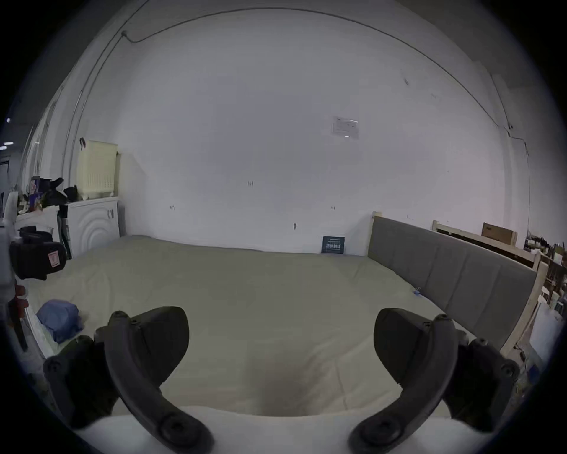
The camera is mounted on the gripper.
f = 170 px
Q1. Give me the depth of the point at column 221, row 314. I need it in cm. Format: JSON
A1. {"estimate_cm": 47.5}

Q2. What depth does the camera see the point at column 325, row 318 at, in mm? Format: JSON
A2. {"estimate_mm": 500}

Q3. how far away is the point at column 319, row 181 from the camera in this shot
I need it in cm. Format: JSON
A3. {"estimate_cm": 115.5}

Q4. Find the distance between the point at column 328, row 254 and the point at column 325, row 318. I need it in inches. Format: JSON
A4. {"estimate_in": 27.9}

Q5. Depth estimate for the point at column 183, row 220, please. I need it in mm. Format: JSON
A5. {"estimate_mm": 1169}

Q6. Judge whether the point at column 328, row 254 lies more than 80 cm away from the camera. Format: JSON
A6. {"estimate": true}

